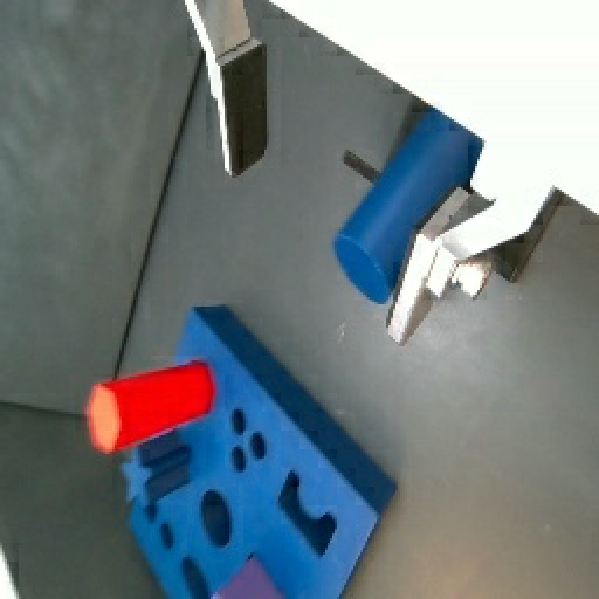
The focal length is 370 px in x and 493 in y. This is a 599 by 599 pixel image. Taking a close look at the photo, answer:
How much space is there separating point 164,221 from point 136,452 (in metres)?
0.221

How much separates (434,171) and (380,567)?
0.259m

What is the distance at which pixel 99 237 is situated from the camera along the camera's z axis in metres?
0.461

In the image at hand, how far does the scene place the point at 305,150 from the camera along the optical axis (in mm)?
354

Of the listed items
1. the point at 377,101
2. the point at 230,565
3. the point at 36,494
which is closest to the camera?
the point at 377,101

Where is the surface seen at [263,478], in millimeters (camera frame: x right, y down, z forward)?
(-26, 118, 327)

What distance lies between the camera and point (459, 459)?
284 mm

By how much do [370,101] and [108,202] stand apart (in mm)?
326

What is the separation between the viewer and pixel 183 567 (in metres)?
0.392

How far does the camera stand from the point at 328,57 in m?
0.338

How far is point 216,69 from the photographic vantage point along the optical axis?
0.123m

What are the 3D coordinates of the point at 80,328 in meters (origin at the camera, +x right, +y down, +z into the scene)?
(-0.288, 0.027, 0.495)

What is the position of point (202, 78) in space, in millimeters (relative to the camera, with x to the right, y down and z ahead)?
(-105, -196, 426)

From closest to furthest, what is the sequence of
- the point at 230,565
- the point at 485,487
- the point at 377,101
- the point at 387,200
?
1. the point at 387,200
2. the point at 485,487
3. the point at 377,101
4. the point at 230,565

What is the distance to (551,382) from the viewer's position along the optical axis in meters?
0.252

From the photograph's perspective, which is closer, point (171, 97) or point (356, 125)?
point (356, 125)

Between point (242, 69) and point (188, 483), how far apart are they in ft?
1.111

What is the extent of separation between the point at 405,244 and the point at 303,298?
0.172m

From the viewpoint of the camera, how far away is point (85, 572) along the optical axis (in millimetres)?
422

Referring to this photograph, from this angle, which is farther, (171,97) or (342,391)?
(171,97)

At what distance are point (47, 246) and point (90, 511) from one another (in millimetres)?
257

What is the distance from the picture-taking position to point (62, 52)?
1.279 ft

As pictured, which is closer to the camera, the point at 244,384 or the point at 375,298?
the point at 375,298
